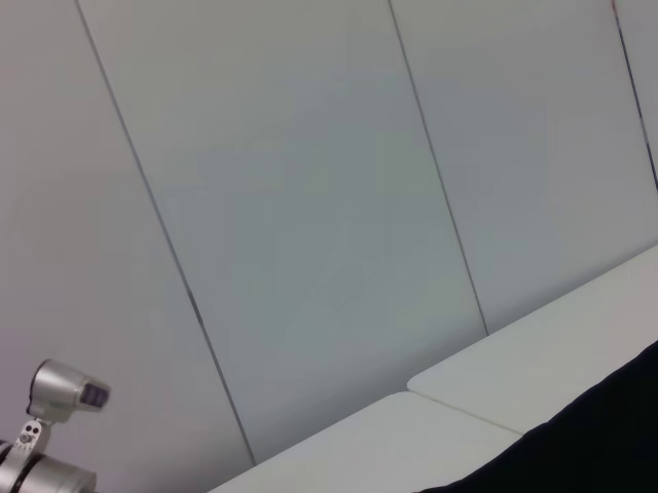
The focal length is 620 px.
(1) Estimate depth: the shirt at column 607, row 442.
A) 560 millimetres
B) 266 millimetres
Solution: A
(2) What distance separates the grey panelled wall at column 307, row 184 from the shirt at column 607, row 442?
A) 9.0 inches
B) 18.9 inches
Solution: B
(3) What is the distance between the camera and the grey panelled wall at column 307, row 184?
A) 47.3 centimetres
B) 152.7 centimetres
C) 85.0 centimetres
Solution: C
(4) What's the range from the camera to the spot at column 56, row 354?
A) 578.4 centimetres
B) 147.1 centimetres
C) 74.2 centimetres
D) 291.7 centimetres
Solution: C
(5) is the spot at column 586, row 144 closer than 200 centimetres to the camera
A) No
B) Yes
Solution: B
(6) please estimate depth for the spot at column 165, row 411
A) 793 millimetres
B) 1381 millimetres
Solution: A
